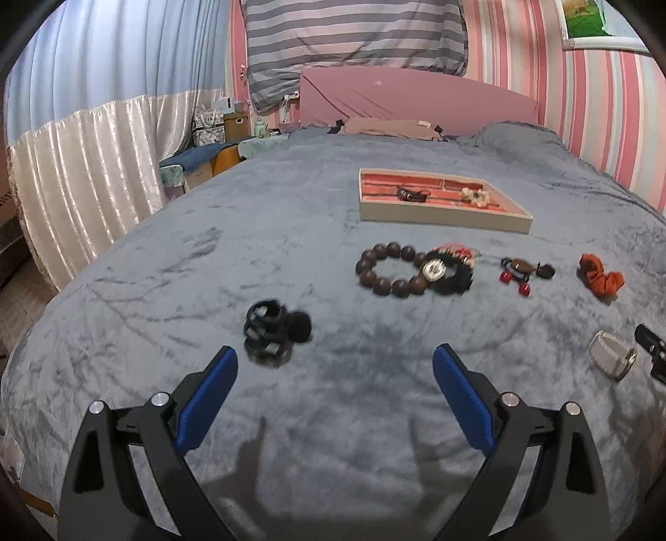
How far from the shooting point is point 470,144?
141.3 centimetres

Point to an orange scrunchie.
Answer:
(599, 276)

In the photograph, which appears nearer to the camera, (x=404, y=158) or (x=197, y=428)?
(x=197, y=428)

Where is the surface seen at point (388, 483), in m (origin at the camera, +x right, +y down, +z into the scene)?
(0.033, 0.129, 0.115)

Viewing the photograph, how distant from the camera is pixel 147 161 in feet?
3.67

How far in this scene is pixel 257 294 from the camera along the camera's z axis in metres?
0.26

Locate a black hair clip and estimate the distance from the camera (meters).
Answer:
(272, 331), 0.187 meters

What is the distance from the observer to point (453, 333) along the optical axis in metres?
0.21

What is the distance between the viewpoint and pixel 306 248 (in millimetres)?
341

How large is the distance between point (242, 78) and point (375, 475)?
2575 millimetres

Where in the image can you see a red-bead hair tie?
(520,272)

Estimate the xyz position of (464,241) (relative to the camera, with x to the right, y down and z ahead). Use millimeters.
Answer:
(199, -48, 354)

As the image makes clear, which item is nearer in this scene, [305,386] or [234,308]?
[305,386]

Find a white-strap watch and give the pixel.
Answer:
(611, 359)

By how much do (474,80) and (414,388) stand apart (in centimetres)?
234.2

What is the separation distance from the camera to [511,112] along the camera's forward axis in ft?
4.54

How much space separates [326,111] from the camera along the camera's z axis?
1.72 m

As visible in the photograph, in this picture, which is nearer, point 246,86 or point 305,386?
point 305,386

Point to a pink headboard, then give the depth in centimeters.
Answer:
(416, 99), 154.8 centimeters

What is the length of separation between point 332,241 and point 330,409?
23.6cm

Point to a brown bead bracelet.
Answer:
(386,270)

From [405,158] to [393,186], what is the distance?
15.09 inches

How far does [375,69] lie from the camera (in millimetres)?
1497
